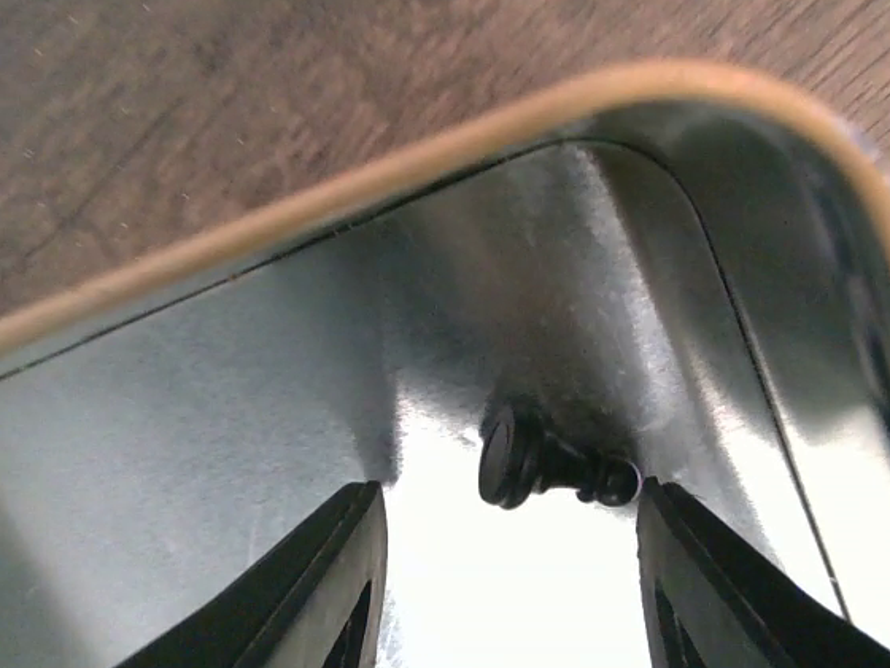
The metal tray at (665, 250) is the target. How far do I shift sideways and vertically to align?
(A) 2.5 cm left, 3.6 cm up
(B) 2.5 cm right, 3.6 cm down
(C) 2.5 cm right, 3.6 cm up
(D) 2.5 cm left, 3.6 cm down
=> (C) 2.5 cm right, 3.6 cm up
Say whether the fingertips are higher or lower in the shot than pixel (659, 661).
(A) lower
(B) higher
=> (B) higher
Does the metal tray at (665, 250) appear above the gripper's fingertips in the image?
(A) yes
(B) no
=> (A) yes
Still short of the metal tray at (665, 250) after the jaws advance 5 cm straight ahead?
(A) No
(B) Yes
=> (A) No
